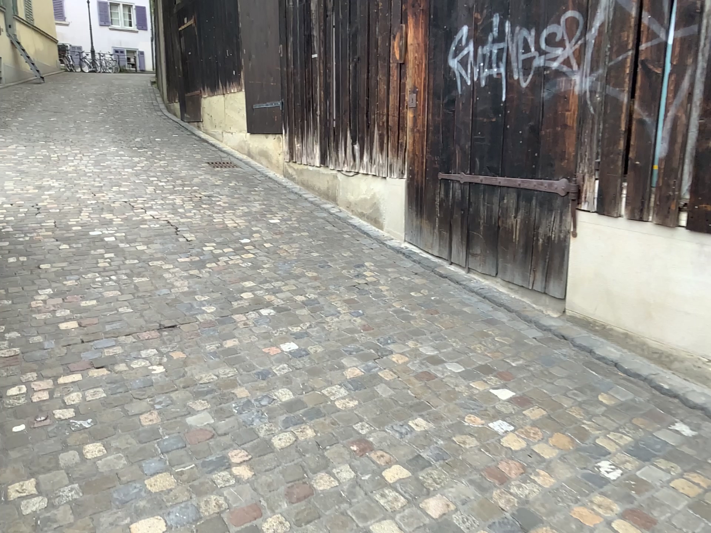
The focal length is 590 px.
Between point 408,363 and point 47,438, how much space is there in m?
1.65

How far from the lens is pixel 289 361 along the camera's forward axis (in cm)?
299

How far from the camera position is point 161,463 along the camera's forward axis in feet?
7.18

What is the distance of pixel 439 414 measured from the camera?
2.58 m

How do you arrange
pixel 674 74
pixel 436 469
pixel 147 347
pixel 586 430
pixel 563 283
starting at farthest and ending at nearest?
pixel 563 283, pixel 147 347, pixel 674 74, pixel 586 430, pixel 436 469

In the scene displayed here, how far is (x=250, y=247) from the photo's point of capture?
486 centimetres

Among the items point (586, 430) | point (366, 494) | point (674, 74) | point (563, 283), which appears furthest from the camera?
point (563, 283)

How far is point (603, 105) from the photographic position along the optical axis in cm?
308

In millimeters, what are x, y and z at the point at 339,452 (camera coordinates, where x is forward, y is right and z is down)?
(2293, -42, 720)

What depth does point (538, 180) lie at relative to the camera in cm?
356

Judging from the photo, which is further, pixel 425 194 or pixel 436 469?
pixel 425 194

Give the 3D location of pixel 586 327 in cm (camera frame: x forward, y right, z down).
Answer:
(338, 135, 35)

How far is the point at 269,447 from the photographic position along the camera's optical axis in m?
2.31

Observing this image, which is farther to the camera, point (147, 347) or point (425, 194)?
point (425, 194)

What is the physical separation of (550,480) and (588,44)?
224 cm

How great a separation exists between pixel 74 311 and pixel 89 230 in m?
1.73

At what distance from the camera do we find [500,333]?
341cm

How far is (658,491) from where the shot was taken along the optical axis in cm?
213

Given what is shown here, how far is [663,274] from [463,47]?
209cm

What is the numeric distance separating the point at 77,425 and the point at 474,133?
3.01m

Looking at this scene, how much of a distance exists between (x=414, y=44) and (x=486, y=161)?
4.21 feet

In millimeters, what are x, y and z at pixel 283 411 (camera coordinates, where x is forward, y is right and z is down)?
(2555, -286, 622)
